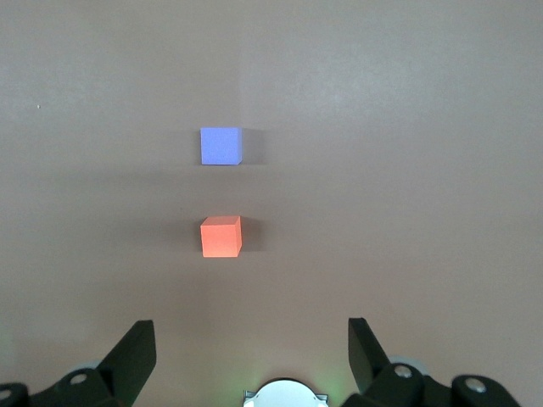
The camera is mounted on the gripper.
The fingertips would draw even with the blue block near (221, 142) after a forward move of 0.387 m.
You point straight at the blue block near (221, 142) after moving 0.070 m left and 0.118 m up.
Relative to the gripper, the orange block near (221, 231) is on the left.
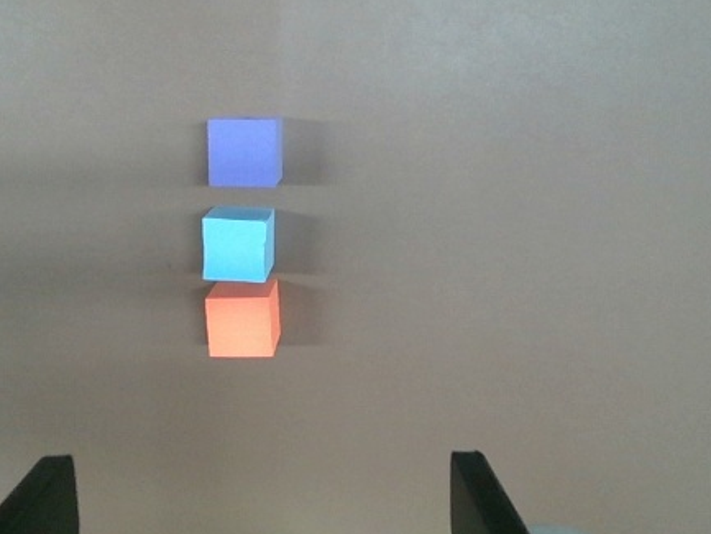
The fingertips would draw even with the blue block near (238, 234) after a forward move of 0.428 m.
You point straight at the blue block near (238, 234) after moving 0.047 m left and 0.009 m up.
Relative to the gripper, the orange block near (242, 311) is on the left.
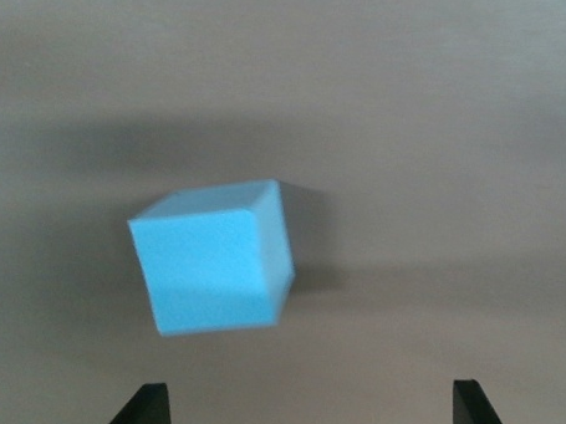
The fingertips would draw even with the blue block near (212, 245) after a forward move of 0.051 m.
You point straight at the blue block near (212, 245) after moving 0.046 m left and 0.041 m up.
